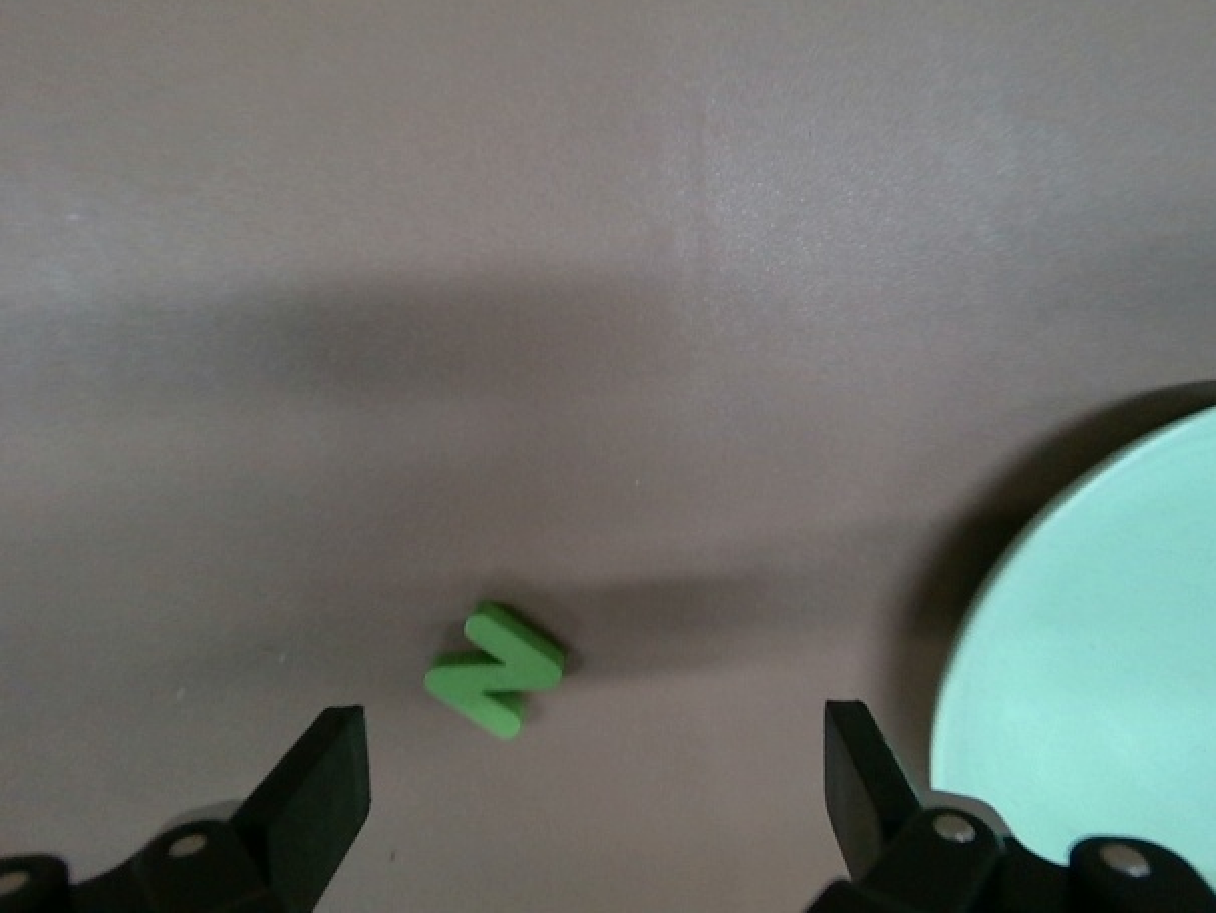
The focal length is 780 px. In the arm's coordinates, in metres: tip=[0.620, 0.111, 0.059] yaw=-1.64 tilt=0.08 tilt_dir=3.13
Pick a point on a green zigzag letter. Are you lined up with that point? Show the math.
Green zigzag letter: pixel (484, 683)
Where the gripper would land: (606, 599)
Error right in the picture ≈ -0.035 m
Error up in the picture ≈ -0.024 m
Picture right, in the arm's axes = (cos(yaw), sin(yaw)) = (cos(-1.64), sin(-1.64)) = (-0.069, -0.998)
Picture up, in the arm's axes = (-sin(yaw), cos(yaw)) = (0.998, -0.069)
Move = error right × picture right + error up × picture up = -0.035 × (-0.069, -0.998) + (-0.024) × (0.998, -0.069) = (-0.022, 0.037) m
New position = tip + move = (0.620, 0.111) + (-0.022, 0.037) = (0.598, 0.148) m
Length of the move = √((-0.022)² + 0.037²) = 0.043 m
Lined up (within 0.02 m)? 0.043 ≥ 0.02, so no
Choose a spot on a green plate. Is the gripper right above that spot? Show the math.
Green plate: pixel (1112, 707)
Where the gripper would land: (606, 599)
Error right in the picture ≈ 0.152 m
Error up in the picture ≈ -0.037 m
Picture right, in the arm's axes = (cos(yaw), sin(yaw)) = (cos(-1.64), sin(-1.64)) = (-0.069, -0.998)
Picture up, in the arm's axes = (-sin(yaw), cos(yaw)) = (0.998, -0.069)
Move = error right × picture right + error up × picture up = 0.152 × (-0.069, -0.998) + (-0.037) × (0.998, -0.069) = (-0.047, -0.149) m
New position = tip + move = (0.620, 0.111) + (-0.047, -0.149) = (0.573, -0.038) m
Length of the move = √((-0.047)² + (-0.149)²) = 0.156 m
Lined up (within 0.02 m)? 0.156 ≥ 0.02, so no
